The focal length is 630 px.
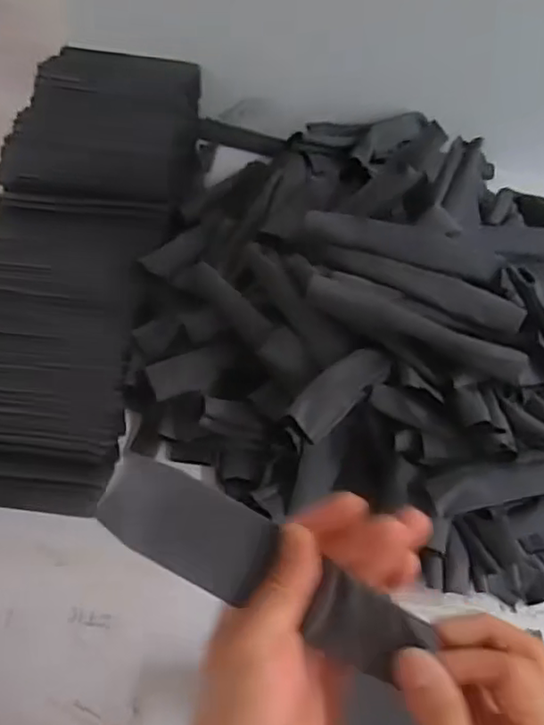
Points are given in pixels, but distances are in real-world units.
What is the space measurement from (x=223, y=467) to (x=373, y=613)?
11.49 inches

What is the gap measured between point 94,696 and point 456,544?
31.4cm

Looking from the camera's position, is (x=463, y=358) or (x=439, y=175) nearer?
(x=463, y=358)

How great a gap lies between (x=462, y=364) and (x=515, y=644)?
0.263 meters

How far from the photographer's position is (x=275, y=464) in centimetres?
56.6

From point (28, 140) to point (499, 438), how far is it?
0.622 m

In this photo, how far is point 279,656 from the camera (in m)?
0.296

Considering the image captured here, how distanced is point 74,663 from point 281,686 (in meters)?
0.262

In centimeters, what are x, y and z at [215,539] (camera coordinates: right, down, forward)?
(-2.8, 8.9, 31.6)

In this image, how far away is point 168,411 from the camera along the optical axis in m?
0.594

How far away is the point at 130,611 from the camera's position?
510mm

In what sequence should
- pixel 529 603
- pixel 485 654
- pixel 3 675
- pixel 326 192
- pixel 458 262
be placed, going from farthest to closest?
pixel 326 192
pixel 458 262
pixel 529 603
pixel 3 675
pixel 485 654

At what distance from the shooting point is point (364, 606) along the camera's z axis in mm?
306

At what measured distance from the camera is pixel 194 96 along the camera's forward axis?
882 mm

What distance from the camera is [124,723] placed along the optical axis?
462 mm

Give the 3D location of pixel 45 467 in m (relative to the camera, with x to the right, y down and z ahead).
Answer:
(-0.205, 0.096, 0.574)

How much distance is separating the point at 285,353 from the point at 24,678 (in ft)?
1.096

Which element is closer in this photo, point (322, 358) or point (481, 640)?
point (481, 640)

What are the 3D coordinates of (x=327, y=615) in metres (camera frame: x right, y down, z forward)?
(0.027, 0.124, 0.308)

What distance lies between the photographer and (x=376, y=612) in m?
0.305

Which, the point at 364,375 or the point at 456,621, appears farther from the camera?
the point at 364,375

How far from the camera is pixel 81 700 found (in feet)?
1.543

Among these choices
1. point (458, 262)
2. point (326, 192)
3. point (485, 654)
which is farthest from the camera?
point (326, 192)
